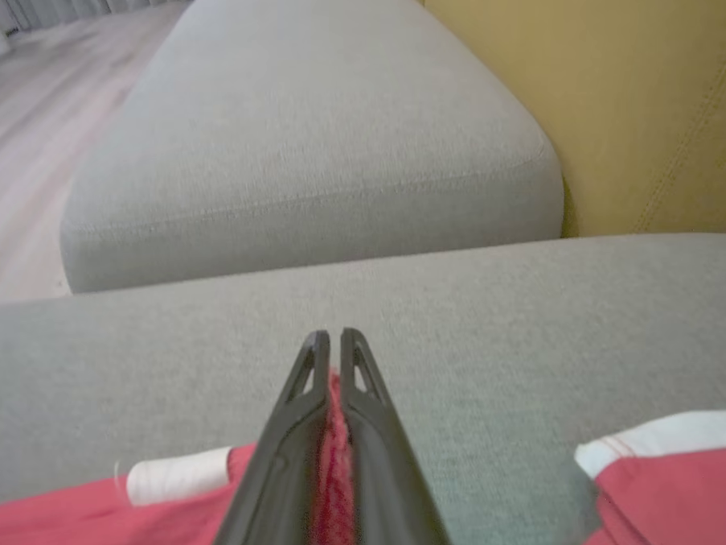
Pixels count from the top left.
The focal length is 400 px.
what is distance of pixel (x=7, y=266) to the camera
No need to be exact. From the viewpoint of this photo, pixel (x=7, y=266) is 86 cm away.
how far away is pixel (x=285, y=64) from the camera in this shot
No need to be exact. From the lens, pixel (x=285, y=64) is about 54 cm away.
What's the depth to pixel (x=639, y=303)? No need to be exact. The z-distance from the camera to pixel (x=639, y=303) is 23 cm.
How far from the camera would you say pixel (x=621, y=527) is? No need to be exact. Pixel (x=621, y=527) is at a depth of 12 cm.
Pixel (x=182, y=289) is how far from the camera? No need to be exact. The distance from the camera to pixel (x=182, y=289) is 27 cm.
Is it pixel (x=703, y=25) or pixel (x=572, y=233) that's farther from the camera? Depth comparison of pixel (x=703, y=25) and pixel (x=572, y=233): the farther is pixel (x=572, y=233).
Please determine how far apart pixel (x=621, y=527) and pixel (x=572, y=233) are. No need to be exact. The segment joining pixel (x=621, y=527) and pixel (x=572, y=233) has a length of 40 cm.
